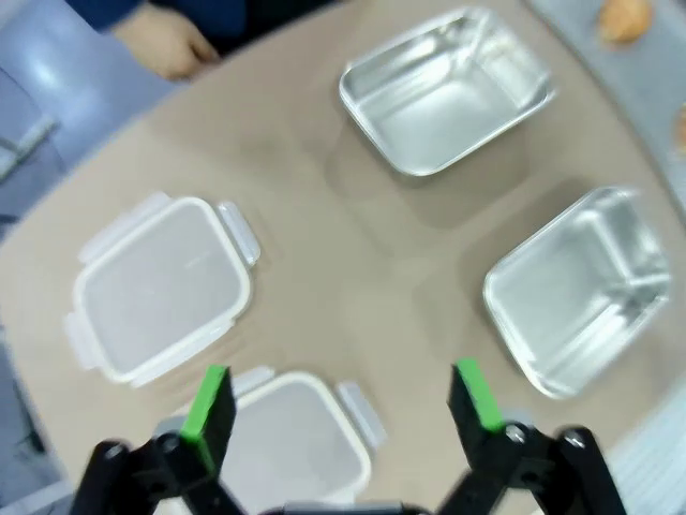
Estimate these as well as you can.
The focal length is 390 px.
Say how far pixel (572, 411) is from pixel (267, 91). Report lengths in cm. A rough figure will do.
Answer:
45
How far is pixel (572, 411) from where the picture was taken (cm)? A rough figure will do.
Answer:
32
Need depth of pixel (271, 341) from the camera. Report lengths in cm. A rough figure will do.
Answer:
34
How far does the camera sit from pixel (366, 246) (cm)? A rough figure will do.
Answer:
35
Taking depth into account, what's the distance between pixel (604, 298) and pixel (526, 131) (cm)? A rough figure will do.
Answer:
19
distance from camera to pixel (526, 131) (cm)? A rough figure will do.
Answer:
36
